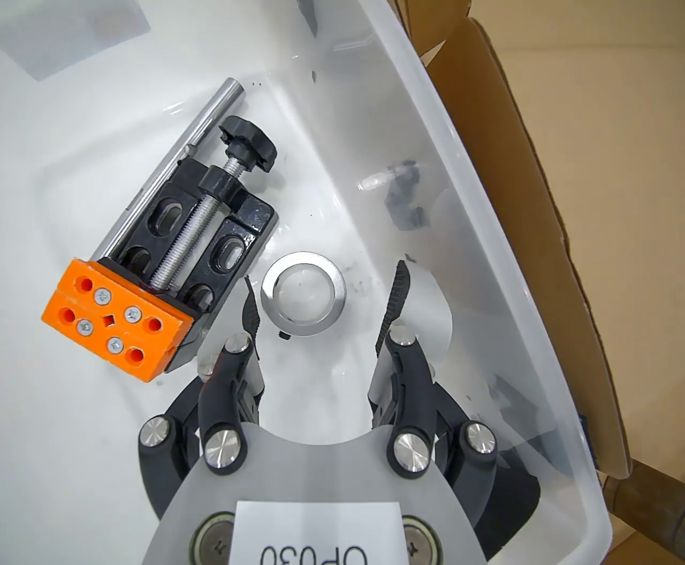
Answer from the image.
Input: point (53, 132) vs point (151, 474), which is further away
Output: point (53, 132)
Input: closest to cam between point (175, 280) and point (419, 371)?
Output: point (419, 371)
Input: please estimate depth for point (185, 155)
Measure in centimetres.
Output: 15.0 centimeters
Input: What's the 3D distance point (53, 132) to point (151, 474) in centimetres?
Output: 21.2 centimeters
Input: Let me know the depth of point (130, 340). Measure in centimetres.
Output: 11.1 centimeters
